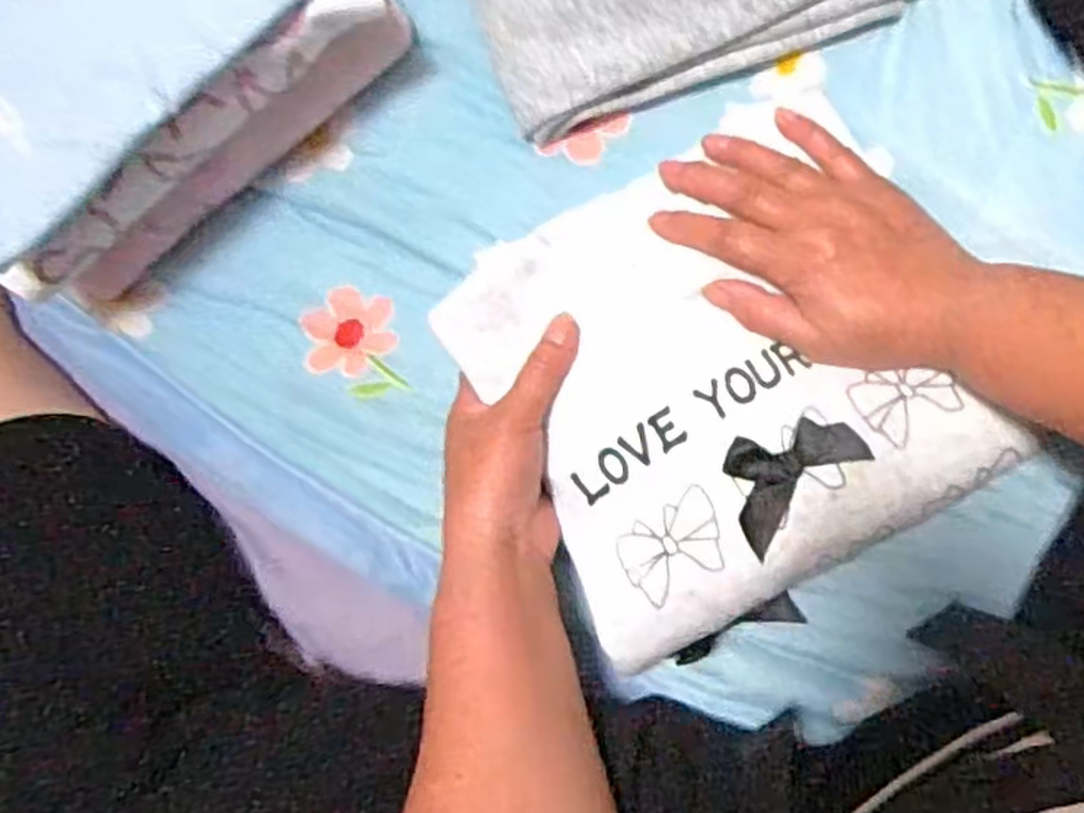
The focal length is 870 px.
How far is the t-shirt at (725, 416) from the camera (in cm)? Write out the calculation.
Edges: (601, 657), (1033, 438)
Real size ≈ 24.5 cm
Size in the image = √((1033 − 601)² + (657 − 438)²) = 484 px
Depth = focal length × real size ÷ size in the image = 870 × 24.5 ÷ 484 = 44.0 cm
